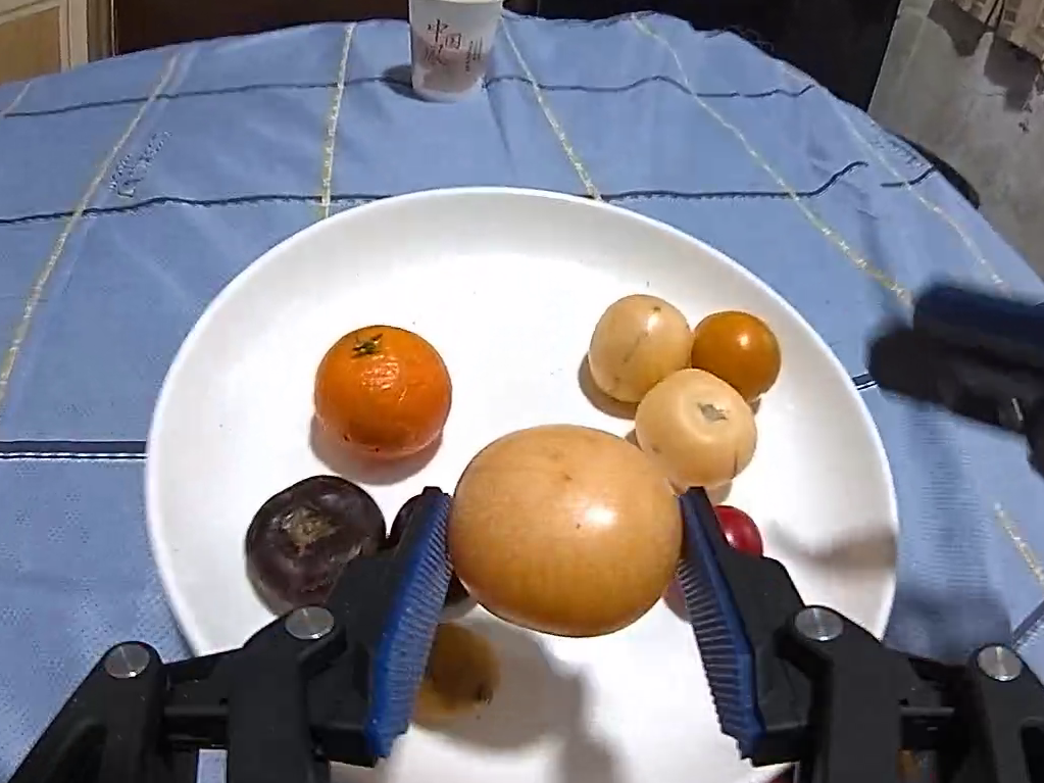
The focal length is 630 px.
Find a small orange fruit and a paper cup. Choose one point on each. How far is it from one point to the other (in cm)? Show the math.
Small orange fruit: at (380, 380), depth ≈ 18.7 cm
Paper cup: at (454, 11), depth ≈ 37.3 cm
Offset in the image plane ≈ 23.7 cm
Depth offset = 37.3 - 18.7 = 18.6 cm
Distance = √(offset in the image plane² + depth offset²) = √(23.7² + 18.6²) = 30.1 cm
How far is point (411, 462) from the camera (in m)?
0.210
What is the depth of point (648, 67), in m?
0.528
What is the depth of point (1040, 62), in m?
1.062
